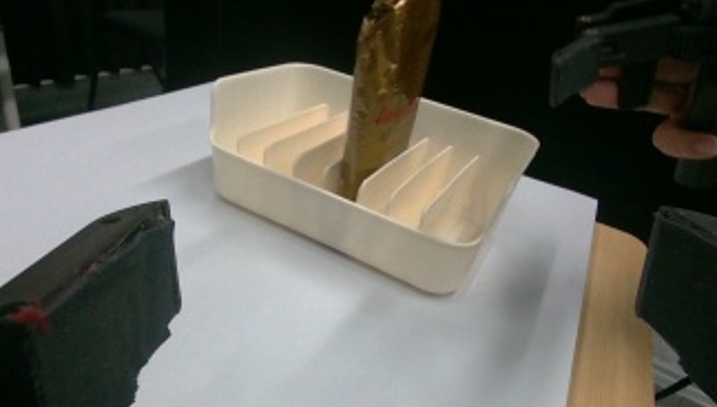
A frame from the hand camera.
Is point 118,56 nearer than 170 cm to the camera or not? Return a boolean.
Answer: false
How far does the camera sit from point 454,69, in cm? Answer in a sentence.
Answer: The distance from the camera to point 454,69 is 101.2 cm.
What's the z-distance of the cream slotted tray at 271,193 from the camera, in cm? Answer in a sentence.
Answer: Measured from the camera, the cream slotted tray at 271,193 is 34.9 cm away.
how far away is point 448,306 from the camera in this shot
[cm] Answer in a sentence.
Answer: Point 448,306 lies at roughly 32.3 cm from the camera.
